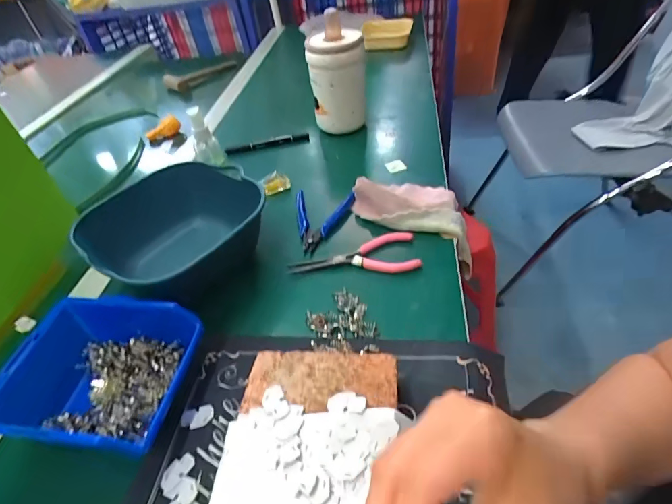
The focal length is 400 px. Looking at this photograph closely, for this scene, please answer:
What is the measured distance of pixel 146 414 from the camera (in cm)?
31.7

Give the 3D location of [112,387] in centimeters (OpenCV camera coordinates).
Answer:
(-19.6, 11.9, 34.9)

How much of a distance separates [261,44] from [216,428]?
4.469 ft

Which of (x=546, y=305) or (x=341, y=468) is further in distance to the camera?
(x=546, y=305)

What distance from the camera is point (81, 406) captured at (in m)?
0.343

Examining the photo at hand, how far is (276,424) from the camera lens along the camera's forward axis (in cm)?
26.9

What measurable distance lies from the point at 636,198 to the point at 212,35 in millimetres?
1708

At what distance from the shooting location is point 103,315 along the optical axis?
36.2 centimetres

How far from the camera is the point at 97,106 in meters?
1.580

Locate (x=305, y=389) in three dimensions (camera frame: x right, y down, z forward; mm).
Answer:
(-22, 100, 290)

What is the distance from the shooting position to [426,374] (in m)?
0.335

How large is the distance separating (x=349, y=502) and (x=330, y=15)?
1.917 ft

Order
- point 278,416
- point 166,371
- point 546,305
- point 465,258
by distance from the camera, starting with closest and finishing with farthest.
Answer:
point 278,416 → point 166,371 → point 465,258 → point 546,305

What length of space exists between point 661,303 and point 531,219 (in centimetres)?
49.4

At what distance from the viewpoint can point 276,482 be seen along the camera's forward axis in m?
0.245

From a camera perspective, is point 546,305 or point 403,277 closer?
point 403,277

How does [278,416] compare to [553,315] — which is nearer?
[278,416]

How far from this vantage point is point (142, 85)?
1461mm

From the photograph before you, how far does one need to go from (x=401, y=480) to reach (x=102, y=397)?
0.954 ft

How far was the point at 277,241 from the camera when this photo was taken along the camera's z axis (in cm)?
47.4

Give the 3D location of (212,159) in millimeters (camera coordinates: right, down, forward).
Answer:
(-172, -130, 558)

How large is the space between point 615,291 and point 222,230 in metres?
1.287

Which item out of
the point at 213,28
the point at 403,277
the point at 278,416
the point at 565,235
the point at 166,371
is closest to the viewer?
the point at 278,416
